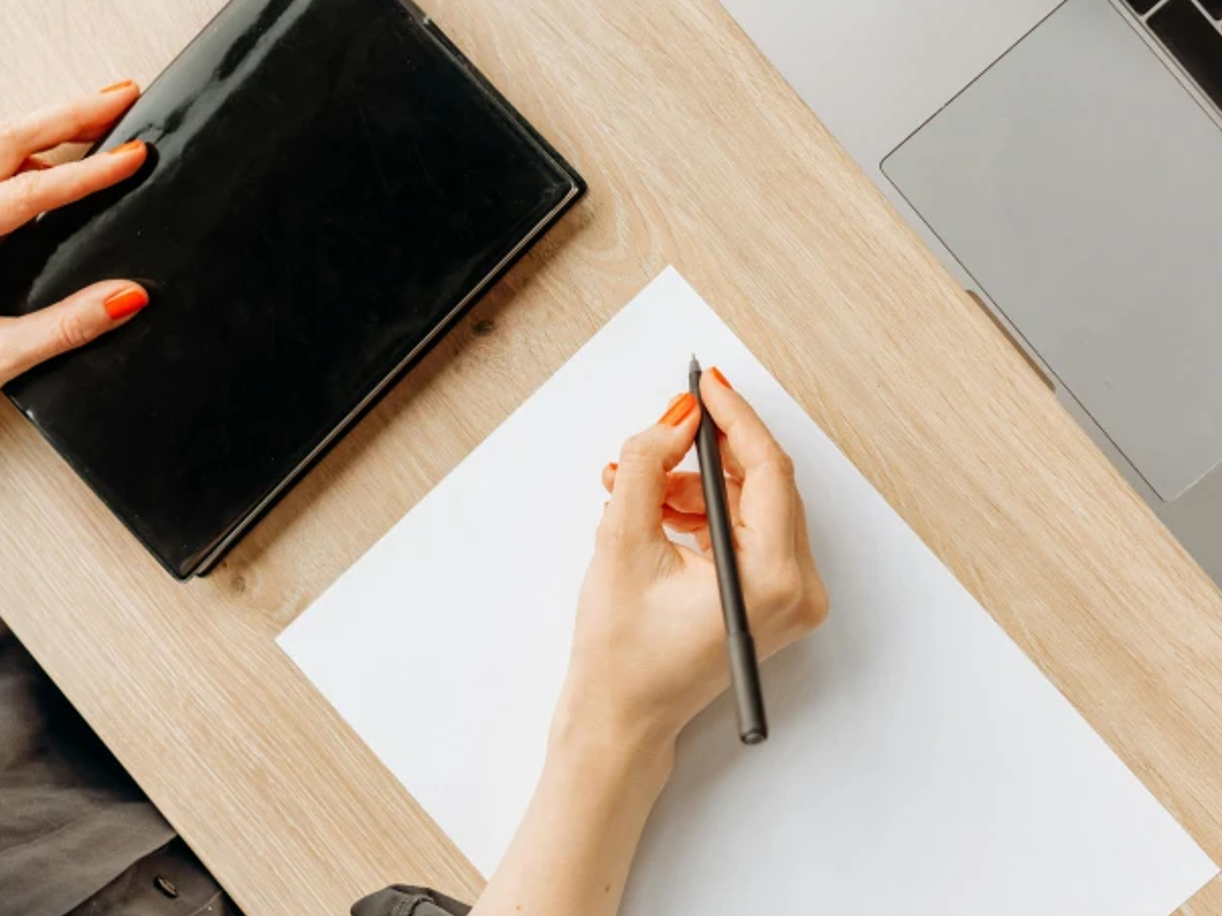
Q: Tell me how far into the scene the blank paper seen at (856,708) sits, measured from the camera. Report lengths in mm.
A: 543 mm
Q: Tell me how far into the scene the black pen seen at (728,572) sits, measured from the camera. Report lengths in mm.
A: 502 mm
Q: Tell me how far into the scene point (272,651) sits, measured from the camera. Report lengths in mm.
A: 576 mm
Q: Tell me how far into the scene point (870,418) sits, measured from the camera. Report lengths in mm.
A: 542 mm
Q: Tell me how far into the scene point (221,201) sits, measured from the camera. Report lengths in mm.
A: 543 mm
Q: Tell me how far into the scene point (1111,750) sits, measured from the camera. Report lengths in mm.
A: 530 mm
